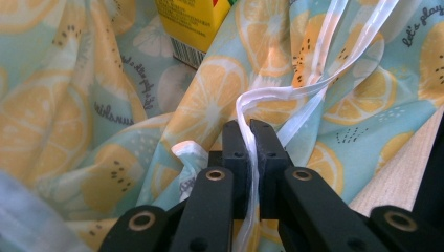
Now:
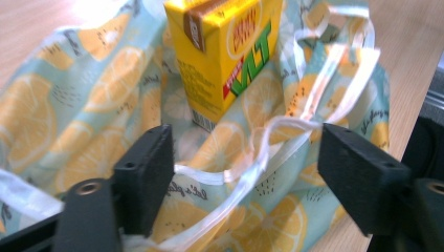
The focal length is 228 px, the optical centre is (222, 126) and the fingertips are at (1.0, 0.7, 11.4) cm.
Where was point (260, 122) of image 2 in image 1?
[264, 53]
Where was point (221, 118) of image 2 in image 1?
[210, 48]
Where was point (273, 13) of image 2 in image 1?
out of view
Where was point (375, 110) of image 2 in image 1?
[430, 7]
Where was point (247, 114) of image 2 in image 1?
[247, 42]
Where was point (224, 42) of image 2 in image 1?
out of view
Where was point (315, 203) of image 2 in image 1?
[351, 144]
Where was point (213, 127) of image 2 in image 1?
[200, 61]
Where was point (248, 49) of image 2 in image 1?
out of view
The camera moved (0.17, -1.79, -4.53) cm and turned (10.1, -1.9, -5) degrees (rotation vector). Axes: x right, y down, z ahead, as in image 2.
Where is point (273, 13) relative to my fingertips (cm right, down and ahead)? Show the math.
In image 1: out of view, so can't triangulate
Estimated depth ≈ 15.0 cm
Right of the camera = (x - centre x) × depth / focal length = (273 - 222) × 15.0 / 228 = 3.4 cm
Down from the camera = (y - centre y) × depth / focal length = (13 - 126) × 15.0 / 228 = -7.4 cm
From the fingertips = (right, down, depth) - fingertips = (3.4, -7.4, 15.0) - (1.0, 0.7, 11.4) = (2.4, -8.1, 3.6) cm
Would the fingertips close on that exact spot? no
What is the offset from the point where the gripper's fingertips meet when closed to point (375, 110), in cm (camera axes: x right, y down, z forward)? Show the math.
In image 1: (430, 7)
Lens distortion: small
Without the rotation = (430, 7) rotated by (-10.1, 1.9, 5) degrees = (437, 69)
Parallax in x = 437 - 375 = 62 px
Pixels from centre = 437 - 222 = 215 px
Depth = (focal length × move right - pixels from centre × move ahead) / parallax = (228 × 0.17 - 215 × (-4.53)) / 62 = (38.76 - (-973.95)) / 62 = 1012.71 / 62 = 16.3 cm
Right of the camera ≈ 11.1 cm
Down from the camera ≈ -1.1 cm
From the fingertips = (right, down, depth) - fingertips = (11.1, -1.1, 16.3) - (1.0, 0.7, 11.4) = (10.1, -1.8, 4.9) cm
Would the fingertips close on that exact spot? no
